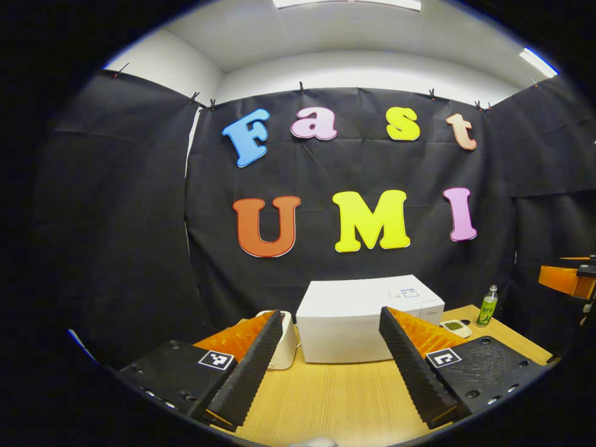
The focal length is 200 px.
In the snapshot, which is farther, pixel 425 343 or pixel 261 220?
pixel 261 220

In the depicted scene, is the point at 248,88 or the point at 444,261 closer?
the point at 444,261

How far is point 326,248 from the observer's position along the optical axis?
0.824 m

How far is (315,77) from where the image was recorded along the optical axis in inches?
33.13

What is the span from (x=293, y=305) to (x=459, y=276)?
2.670 ft

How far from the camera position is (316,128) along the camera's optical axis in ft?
2.770

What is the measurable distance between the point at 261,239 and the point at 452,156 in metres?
1.028

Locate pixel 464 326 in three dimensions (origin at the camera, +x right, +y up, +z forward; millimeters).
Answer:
(588, -441, 437)

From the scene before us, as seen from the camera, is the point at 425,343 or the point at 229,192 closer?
the point at 425,343

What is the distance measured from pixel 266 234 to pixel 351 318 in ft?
1.784

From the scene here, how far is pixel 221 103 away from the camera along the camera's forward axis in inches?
36.39

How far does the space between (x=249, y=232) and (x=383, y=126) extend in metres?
0.847

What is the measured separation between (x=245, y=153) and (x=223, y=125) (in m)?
0.268

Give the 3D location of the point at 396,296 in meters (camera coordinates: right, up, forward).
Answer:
(0.266, -0.234, 0.468)

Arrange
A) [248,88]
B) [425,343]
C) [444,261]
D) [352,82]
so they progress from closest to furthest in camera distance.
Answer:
1. [425,343]
2. [444,261]
3. [352,82]
4. [248,88]

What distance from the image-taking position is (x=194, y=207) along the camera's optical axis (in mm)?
856

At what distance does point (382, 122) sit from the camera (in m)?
0.788

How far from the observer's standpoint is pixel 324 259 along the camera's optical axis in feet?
2.696

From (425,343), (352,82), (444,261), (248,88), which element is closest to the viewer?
(425,343)

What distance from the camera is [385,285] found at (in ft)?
1.830

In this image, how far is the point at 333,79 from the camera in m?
0.824

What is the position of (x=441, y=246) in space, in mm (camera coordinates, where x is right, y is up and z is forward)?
(648, -122, 725)

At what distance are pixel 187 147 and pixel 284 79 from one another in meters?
0.685
